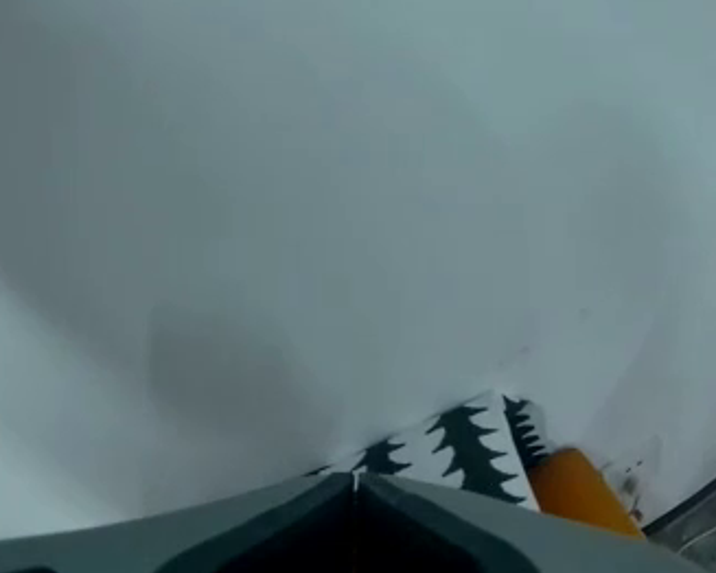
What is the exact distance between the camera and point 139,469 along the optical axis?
26.2 centimetres

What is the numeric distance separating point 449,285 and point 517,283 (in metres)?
0.048

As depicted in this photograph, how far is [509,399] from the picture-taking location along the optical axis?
243 mm

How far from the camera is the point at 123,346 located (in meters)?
0.213

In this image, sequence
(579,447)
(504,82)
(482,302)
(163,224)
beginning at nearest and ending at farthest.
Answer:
(504,82)
(163,224)
(482,302)
(579,447)

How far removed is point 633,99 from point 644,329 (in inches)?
7.23

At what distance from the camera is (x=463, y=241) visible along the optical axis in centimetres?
19.7

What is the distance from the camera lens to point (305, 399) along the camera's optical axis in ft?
0.774

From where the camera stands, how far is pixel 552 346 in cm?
23.0

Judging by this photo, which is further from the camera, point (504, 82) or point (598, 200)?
point (598, 200)

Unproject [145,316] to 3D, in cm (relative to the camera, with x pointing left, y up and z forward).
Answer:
(14.7, -1.9, 20.5)

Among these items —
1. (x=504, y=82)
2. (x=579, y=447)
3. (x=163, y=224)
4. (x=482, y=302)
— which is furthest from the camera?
(x=579, y=447)

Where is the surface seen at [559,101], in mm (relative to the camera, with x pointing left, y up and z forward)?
(-119, 112, 167)

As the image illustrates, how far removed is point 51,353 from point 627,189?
456mm

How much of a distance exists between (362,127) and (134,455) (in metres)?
0.338

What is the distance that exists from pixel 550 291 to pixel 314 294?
0.533ft

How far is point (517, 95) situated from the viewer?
0.166 m

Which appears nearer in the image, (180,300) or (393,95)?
(393,95)

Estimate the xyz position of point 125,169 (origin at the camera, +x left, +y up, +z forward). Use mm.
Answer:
(139, 72, 170)

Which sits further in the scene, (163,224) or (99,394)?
(99,394)

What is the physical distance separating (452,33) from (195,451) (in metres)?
0.358

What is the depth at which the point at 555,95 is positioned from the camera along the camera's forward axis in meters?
0.166

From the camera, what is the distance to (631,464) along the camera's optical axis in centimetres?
29.3
